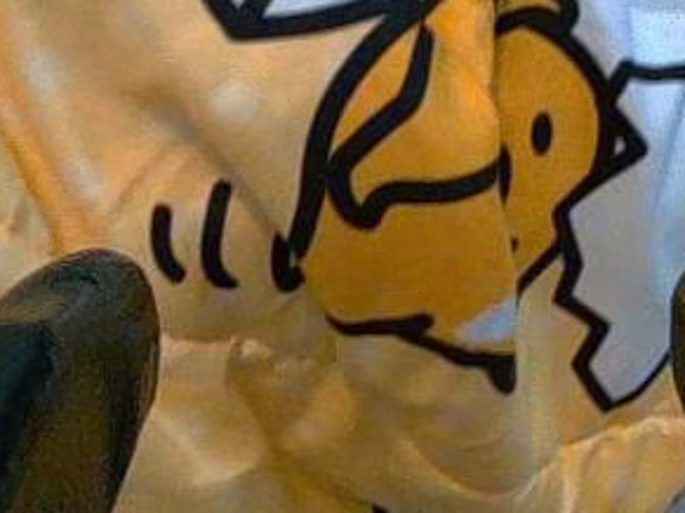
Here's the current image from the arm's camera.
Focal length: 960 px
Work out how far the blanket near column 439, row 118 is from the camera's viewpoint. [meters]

0.216 m.

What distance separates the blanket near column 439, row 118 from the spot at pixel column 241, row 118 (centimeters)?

4.5 cm.

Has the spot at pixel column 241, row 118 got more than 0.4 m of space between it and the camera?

Nope.

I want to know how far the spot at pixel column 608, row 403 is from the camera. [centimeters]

31.8 cm.

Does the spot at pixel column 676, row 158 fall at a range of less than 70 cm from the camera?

Yep.

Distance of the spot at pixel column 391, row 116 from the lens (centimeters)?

21.4 cm.

